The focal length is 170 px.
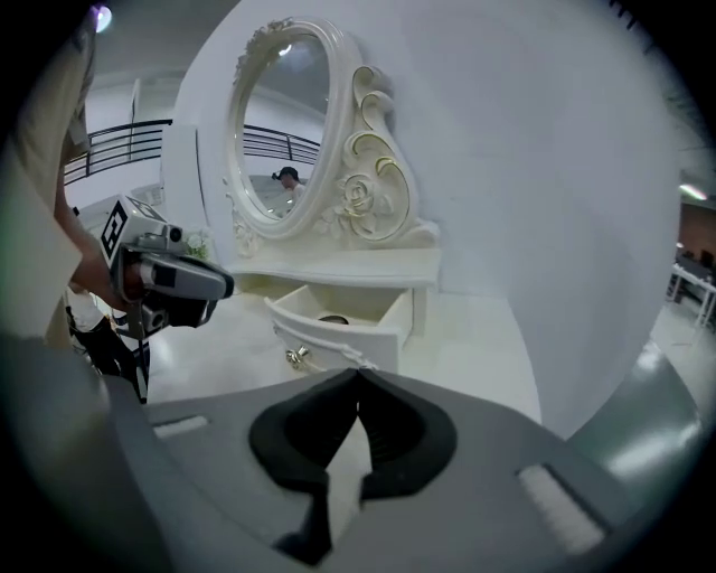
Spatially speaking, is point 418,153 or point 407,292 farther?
point 418,153

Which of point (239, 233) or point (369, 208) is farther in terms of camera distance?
point (239, 233)

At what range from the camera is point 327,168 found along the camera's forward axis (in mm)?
270

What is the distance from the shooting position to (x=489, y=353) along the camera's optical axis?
0.519 ft

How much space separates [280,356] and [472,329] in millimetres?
264

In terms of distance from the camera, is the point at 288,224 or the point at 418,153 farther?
the point at 288,224

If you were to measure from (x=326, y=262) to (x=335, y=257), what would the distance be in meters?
0.033

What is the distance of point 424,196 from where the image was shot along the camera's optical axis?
0.257 metres

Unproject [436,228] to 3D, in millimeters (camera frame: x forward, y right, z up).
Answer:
(251, 124, 92)

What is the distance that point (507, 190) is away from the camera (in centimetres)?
18.4

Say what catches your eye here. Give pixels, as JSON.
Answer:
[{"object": "shelf", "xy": [370, 265]}, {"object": "ornate oval mirror", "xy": [280, 122]}]

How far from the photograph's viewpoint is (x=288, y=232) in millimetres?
391

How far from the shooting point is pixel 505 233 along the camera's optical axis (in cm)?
20.7

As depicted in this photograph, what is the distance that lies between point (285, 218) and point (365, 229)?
8.46 inches

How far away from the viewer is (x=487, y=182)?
197mm

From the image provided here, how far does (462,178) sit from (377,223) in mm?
158

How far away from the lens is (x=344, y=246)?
1.115 feet

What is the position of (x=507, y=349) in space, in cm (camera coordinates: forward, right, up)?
(15.4, 17.3, -7.6)
